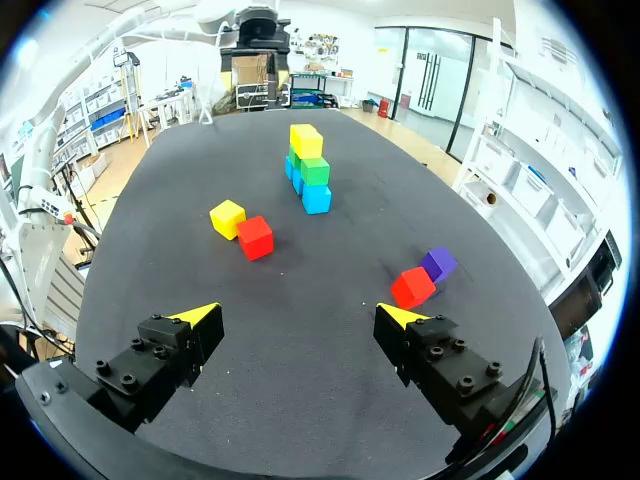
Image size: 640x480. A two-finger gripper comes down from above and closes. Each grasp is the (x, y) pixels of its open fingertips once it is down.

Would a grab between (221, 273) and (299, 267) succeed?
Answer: No

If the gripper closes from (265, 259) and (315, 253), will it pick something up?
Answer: No

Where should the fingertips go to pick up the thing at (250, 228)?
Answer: [[232, 251], [277, 234]]

